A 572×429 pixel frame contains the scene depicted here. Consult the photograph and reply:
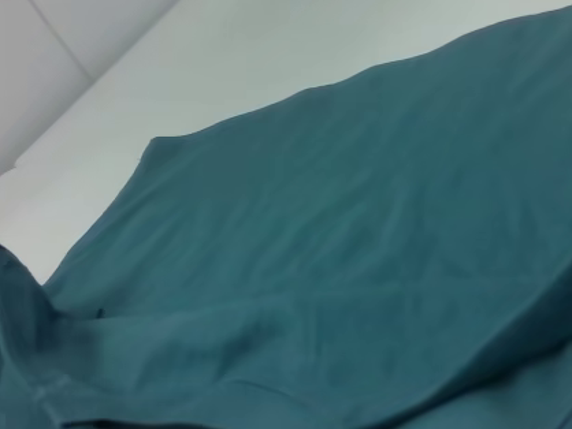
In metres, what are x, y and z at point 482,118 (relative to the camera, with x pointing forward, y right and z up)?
(0.467, 0.111, 0.055)

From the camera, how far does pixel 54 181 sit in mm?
910

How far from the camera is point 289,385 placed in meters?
0.373

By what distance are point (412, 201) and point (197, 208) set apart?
0.671 ft

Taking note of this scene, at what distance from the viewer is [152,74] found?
1.058 metres

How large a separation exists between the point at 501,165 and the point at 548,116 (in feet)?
0.136

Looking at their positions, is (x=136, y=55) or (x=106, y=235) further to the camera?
(x=136, y=55)

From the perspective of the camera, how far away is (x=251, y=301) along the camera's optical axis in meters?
0.438

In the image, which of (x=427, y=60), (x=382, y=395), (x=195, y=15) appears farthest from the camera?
(x=195, y=15)

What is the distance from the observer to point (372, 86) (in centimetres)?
59.9

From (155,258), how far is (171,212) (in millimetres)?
61

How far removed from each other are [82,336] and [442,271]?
0.807ft

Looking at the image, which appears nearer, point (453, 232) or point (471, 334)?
point (471, 334)

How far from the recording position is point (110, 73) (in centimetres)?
120.9

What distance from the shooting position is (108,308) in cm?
53.8

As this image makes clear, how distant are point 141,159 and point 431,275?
44.4cm

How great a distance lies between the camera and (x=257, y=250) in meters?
0.486

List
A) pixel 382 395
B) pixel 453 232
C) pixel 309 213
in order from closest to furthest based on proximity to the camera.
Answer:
pixel 382 395 → pixel 453 232 → pixel 309 213

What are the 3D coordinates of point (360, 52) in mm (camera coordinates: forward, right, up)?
(685, 62, 135)

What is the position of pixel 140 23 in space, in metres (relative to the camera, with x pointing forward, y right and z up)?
(1.326, -0.234, 0.307)

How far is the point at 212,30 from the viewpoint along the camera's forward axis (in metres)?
1.057

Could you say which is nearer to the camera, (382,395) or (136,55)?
(382,395)

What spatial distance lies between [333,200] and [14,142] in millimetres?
780
